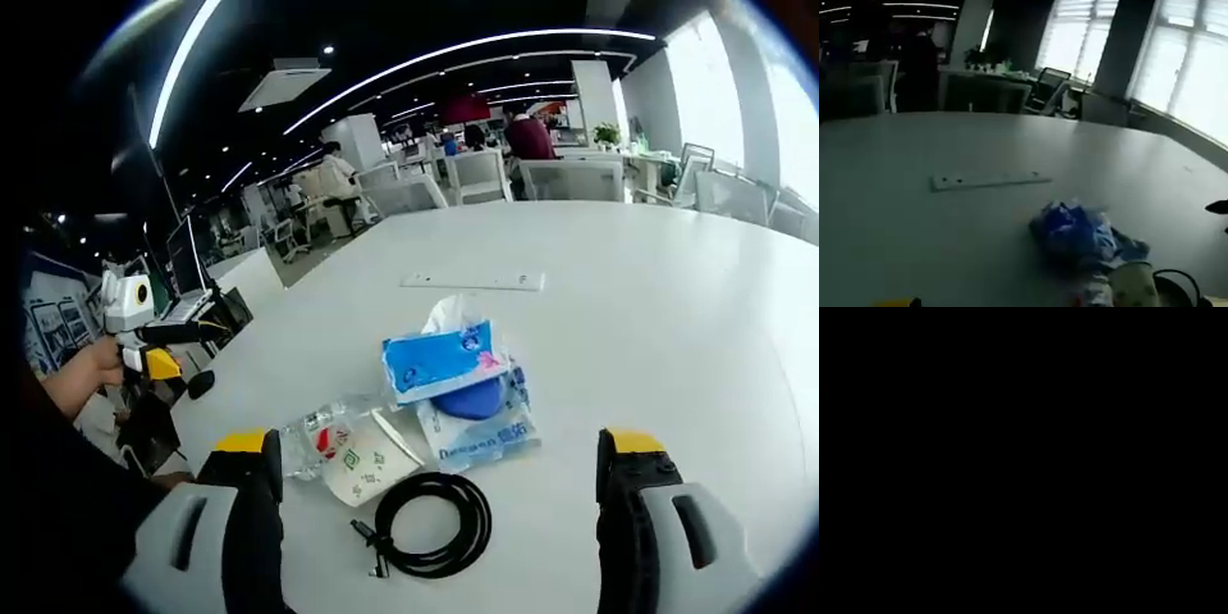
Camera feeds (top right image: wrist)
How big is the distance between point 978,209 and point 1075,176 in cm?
27.0

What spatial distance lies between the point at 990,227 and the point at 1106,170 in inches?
15.54

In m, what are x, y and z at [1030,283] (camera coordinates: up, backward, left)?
(-0.175, -0.292, -0.004)

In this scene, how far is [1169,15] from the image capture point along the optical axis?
2.09 m

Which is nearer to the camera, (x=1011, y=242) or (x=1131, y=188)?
(x=1011, y=242)

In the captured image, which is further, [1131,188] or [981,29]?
[981,29]

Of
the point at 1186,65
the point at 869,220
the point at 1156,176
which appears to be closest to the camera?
the point at 869,220

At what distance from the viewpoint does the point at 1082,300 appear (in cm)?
23.4

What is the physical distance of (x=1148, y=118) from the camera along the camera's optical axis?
247.7cm

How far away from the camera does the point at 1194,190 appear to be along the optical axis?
62.0 cm

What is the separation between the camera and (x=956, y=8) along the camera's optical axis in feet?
14.75

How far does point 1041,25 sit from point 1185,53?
322.5 centimetres

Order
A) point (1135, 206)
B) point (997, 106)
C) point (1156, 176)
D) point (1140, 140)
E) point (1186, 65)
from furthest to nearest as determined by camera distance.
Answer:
point (1186, 65) > point (997, 106) > point (1140, 140) > point (1156, 176) > point (1135, 206)

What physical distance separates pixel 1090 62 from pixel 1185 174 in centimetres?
320.7

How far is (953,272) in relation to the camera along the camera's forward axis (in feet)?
0.96

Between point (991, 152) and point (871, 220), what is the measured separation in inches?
14.35

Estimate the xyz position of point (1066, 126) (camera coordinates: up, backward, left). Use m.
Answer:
(0.110, -0.953, -0.172)

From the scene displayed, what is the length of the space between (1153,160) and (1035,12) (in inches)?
197.15

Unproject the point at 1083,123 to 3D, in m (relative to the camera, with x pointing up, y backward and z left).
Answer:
(0.141, -1.053, -0.267)

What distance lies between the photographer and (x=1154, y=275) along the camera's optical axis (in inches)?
12.08

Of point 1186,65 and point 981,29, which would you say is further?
point 981,29

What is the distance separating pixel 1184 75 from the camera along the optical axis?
205.5 cm

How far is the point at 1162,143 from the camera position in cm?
102.9
